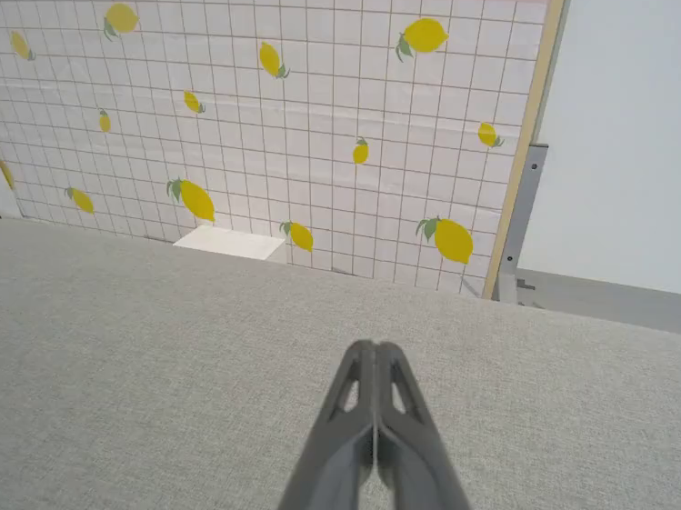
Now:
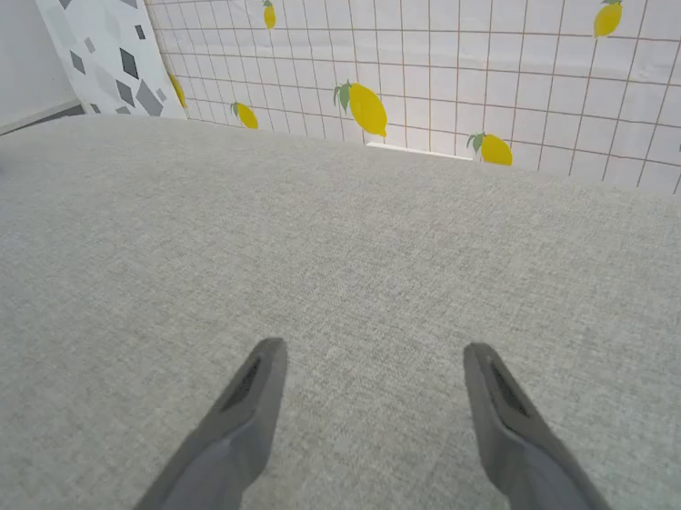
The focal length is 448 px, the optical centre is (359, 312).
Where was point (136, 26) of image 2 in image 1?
out of view
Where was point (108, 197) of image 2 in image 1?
[35, 293]
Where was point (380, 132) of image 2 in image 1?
[209, 218]
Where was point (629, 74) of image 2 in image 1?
[378, 187]
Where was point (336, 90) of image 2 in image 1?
[169, 184]
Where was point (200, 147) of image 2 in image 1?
[87, 255]
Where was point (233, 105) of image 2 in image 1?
[67, 189]
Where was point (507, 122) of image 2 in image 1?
[306, 214]
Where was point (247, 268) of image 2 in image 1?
[144, 328]
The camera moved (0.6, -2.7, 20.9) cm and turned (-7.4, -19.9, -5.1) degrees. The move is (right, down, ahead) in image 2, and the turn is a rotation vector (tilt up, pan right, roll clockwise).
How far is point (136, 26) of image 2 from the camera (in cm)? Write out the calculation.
Same point in image 1: out of view, so can't triangulate
Depth by eye ≈ 104.2 cm
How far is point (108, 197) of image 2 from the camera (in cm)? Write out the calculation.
Same point in image 1: (35, 293)
Lens distortion: small
With the camera's turn undone = (35, 293) rotated by (7.4, 19.9, 5.1) degrees = (232, 223)
Parallax in x = 232 - 108 = 124 px
Pixels from centre = 232 - 359 = -127 px
Depth = (focal length * move right - pixels from centre * move ahead) / parallax = (448 * 0.6 - (-127) * 20.9) / 124 = (268.8 - (-2654.3)) / 124 = 2923.1 / 124 = 23.6 cm
